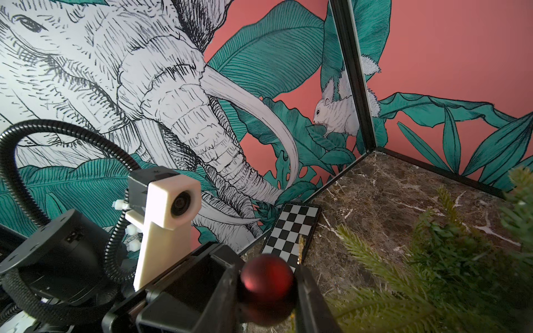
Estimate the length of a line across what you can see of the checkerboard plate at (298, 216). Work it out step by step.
Real span ≈ 13.2 cm
Edge pixels: (275, 223), (310, 241)
Span in pixels = √((310 - 275)² + (241 - 223)²) = 39 px
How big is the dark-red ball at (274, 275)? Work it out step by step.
Real span ≈ 2.2 cm
Edge pixels: (245, 288), (290, 269)
Span in pixels = √((290 - 245)² + (288 - 269)²) = 49 px
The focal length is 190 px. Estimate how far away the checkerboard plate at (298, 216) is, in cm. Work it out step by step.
Distance from the camera = focal length · real span / span in pixels = 190 · 13.2 / 39 = 64.3 cm
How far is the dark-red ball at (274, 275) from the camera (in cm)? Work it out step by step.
Distance from the camera = focal length · real span / span in pixels = 190 · 2.2 / 49 = 8.5 cm
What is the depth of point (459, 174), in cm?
49.9
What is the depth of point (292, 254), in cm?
53.6
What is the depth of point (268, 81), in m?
0.528
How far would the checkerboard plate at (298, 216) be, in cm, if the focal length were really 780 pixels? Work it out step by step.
Distance from the camera = focal length · real span / span in pixels = 780 · 13.2 / 39 = 264.0 cm
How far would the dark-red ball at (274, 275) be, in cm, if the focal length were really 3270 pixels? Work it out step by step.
Distance from the camera = focal length · real span / span in pixels = 3270 · 2.2 / 49 = 146.8 cm
